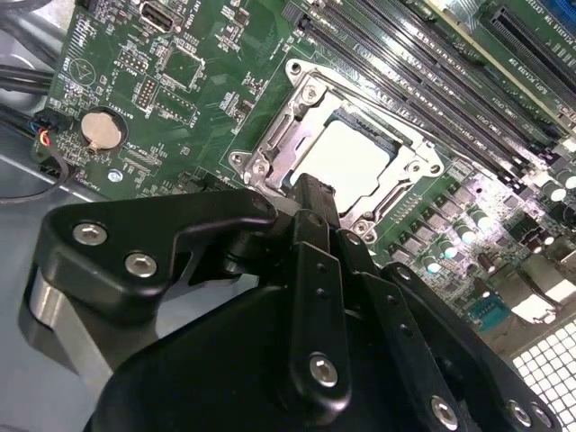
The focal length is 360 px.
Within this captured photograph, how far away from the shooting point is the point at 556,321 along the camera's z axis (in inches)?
8.60

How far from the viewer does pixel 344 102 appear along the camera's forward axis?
0.179 m

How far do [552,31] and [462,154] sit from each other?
6.7cm

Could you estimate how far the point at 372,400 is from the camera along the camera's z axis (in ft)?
0.226

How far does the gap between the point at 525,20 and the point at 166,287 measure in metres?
0.193

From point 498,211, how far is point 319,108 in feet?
0.428

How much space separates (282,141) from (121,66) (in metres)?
0.087

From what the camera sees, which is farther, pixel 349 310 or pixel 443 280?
pixel 443 280

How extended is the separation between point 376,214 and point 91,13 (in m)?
0.177

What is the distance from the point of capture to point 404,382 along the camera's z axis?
0.227 ft

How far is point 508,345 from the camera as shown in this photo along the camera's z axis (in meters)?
0.236

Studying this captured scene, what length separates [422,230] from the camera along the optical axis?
0.216 m

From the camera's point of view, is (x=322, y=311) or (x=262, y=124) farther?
(x=262, y=124)

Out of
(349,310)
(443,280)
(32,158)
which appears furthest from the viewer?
(443,280)

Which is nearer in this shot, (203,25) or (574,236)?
(203,25)

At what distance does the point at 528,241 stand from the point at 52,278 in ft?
0.791

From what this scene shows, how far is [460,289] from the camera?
25.0 centimetres

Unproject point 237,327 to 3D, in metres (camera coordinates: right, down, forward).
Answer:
(-0.010, 0.023, 0.072)

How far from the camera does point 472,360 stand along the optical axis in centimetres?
9.0

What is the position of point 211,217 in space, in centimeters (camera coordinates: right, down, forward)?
(-2.0, 0.1, 9.5)

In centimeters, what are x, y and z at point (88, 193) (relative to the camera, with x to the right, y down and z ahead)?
(-11.6, -1.2, 20.6)

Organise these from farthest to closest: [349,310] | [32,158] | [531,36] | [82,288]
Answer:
[32,158] → [531,36] → [349,310] → [82,288]

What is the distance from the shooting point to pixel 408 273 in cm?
12.0
